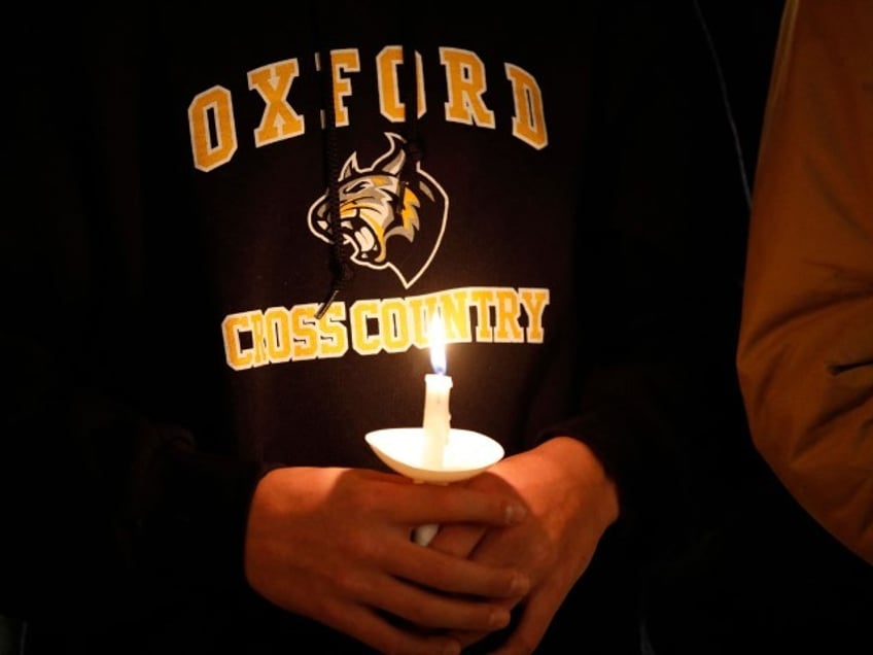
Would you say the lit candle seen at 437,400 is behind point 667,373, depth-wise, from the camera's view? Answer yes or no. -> no
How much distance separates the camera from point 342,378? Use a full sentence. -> The camera is separated from point 342,378 by 0.854 m.
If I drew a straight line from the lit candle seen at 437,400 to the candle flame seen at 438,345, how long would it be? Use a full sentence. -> Going straight from the lit candle seen at 437,400 to the candle flame seen at 438,345 covers 0.048 m.
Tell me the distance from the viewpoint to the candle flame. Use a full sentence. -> By my estimate, the candle flame is 0.732 m from the camera.
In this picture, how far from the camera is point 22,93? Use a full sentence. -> By my estimate, point 22,93 is 0.825 m from the camera.
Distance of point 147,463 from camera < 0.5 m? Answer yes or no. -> no
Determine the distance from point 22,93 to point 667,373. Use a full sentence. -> The direct distance between point 22,93 and point 667,373 works out to 0.452 m.
